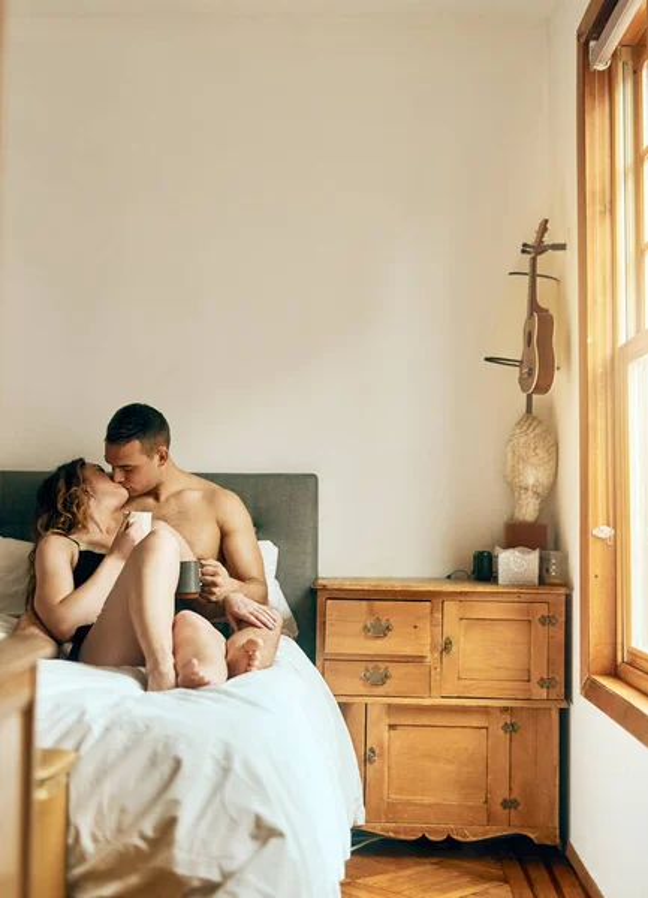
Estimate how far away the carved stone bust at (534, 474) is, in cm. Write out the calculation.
Edges: (530, 413), (530, 522)
Actual size ≈ 38.4 cm
Size in the image = 522 − 413 = 109 px
Focal length ≈ 950 px
Depth = focal length × actual size / size in the image = 950 × 38.4 / 109 = 334.7 cm
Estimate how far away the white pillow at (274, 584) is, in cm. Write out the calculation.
Edges: (264, 539), (288, 637)
Actual size ≈ 34.7 cm
Size in the image = √((288 − 264)² + (637 − 539)²) = 101 px
Depth = focal length × actual size / size in the image = 950 × 34.7 / 101 = 326.4 cm
